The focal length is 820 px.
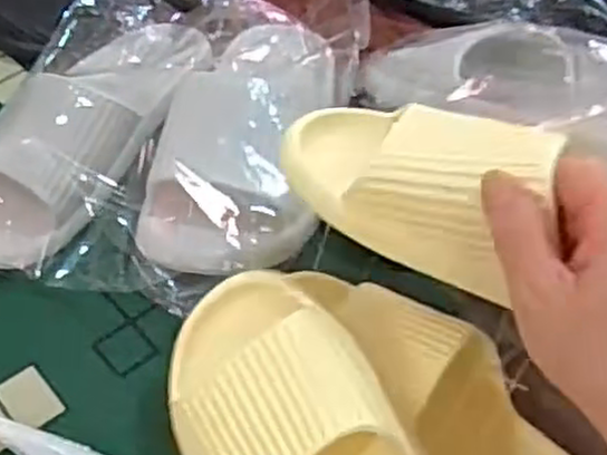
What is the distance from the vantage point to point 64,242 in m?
0.52

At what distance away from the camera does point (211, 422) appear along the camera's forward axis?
39.9 centimetres

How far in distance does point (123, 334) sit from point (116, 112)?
0.16m

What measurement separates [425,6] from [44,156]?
0.40m

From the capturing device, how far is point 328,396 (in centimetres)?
36.9

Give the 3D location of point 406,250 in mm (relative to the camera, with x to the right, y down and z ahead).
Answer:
(44, 10, 411)

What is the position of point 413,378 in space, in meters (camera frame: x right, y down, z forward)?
(0.048, 0.073, 0.427)

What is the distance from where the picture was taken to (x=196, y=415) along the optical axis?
409 millimetres

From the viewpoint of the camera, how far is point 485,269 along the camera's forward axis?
0.40 m

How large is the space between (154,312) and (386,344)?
0.493ft

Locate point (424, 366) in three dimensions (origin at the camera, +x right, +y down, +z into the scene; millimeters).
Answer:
(54, 67, 431)

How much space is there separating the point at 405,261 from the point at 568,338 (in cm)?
8.2

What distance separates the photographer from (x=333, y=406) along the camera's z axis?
365 millimetres

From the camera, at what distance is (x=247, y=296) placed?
17.37 inches

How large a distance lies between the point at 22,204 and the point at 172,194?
3.97 inches

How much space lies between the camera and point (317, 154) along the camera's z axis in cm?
43.3

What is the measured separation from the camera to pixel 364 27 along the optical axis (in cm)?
67.8
